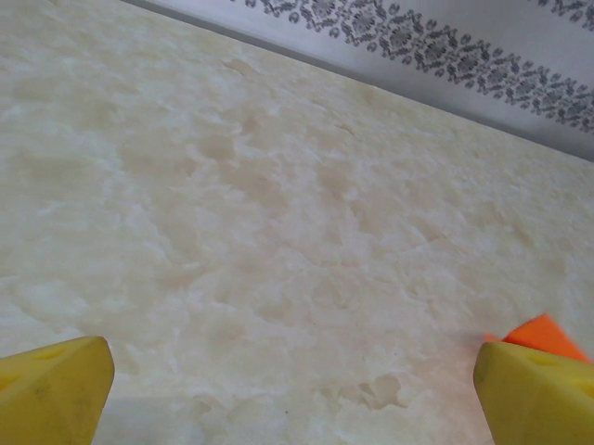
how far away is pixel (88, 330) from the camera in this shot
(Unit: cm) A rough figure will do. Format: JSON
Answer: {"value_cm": 25}
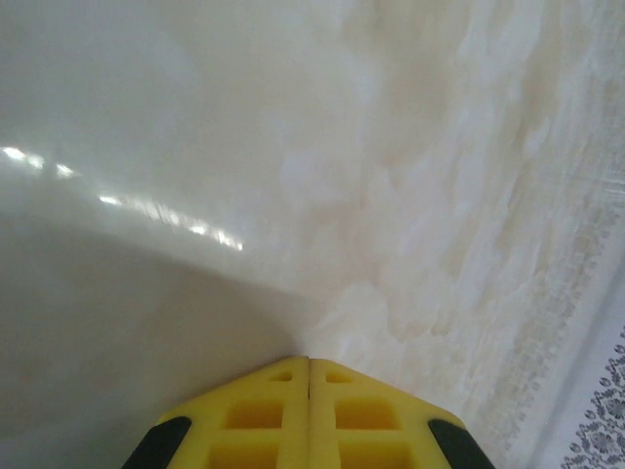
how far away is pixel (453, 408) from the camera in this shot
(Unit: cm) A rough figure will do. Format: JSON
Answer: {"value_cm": 20}
